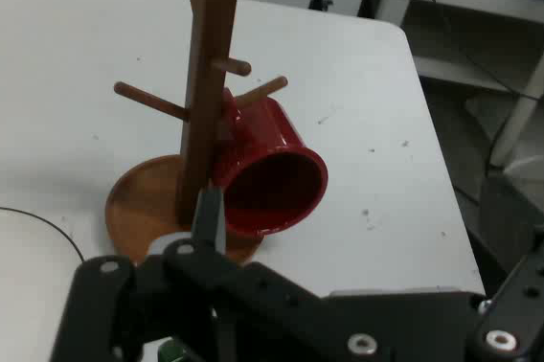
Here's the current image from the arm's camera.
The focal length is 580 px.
Before grasping, the arm should get the wooden mug stand located at (152, 198) into the image centre. Should the camera yaw left or right?
left
Which way, right or left, is the correct direction to pan the camera to centre the wooden mug stand located at (152, 198)?
left
